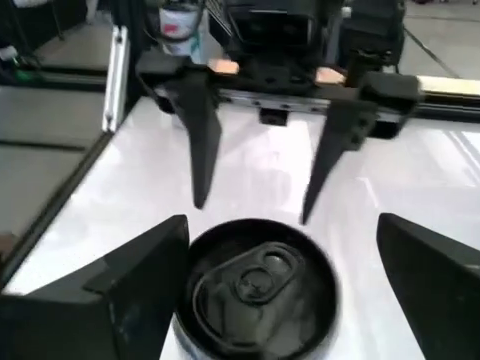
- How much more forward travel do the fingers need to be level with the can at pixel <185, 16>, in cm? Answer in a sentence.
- For the fingertips to be even with the can at pixel <185, 16>, the arm must advance 31.8cm.
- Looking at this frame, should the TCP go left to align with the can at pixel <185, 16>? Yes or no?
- Yes
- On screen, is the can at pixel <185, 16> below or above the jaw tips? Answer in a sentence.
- The can at pixel <185, 16> appears above the jaw tips in the image.
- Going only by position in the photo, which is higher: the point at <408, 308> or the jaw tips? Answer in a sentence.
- In the photo, the jaw tips appear higher than the point at <408, 308>.
